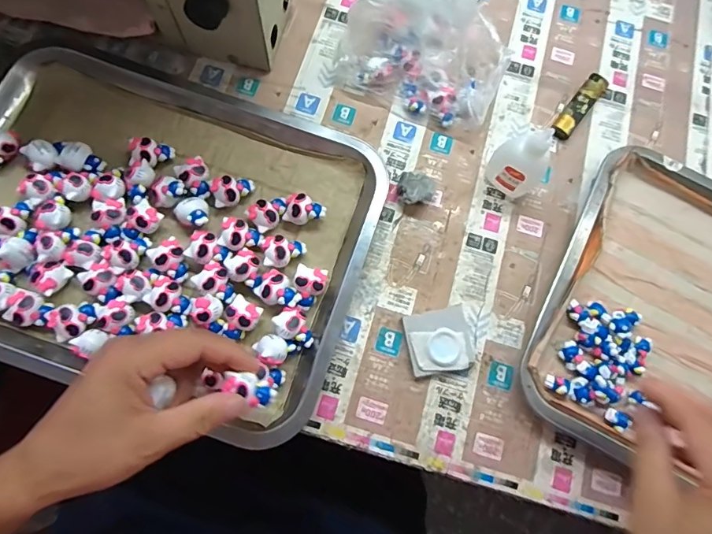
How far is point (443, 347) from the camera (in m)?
0.357
